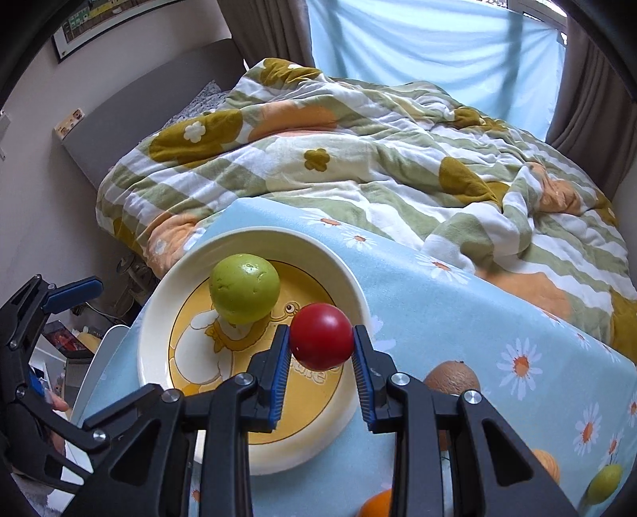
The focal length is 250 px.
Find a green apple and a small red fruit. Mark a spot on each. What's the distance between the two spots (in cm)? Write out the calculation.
Green apple: pixel (244, 284), depth ~ 16.3 cm
Small red fruit: pixel (321, 334), depth ~ 10.5 cm
Gap across the image ~ 5.6 cm
Depth gap = 16.3 - 10.5 = 5.8 cm
Distance = sqrt(gap across the image**2 + depth gap**2) = sqrt(5.6**2 + 5.8**2) = 8.1 cm
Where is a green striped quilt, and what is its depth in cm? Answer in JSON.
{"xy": [405, 164], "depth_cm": 51.0}
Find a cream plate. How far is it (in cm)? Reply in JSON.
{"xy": [186, 350], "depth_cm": 19.1}
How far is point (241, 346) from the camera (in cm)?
18.8
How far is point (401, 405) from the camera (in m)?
0.070
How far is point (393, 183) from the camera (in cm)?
52.1
